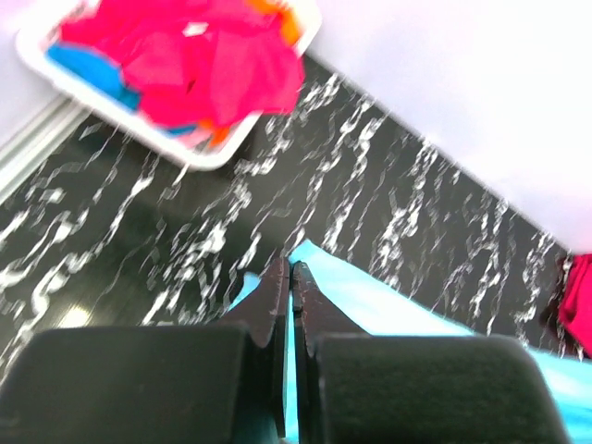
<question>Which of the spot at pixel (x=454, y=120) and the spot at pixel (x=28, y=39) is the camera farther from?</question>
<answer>spot at pixel (x=454, y=120)</answer>
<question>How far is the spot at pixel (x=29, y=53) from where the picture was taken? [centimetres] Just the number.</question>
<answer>38.3</answer>
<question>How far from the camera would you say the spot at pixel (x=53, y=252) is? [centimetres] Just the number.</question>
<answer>42.9</answer>
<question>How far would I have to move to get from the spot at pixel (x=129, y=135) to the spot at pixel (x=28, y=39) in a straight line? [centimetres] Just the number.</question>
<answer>14.9</answer>
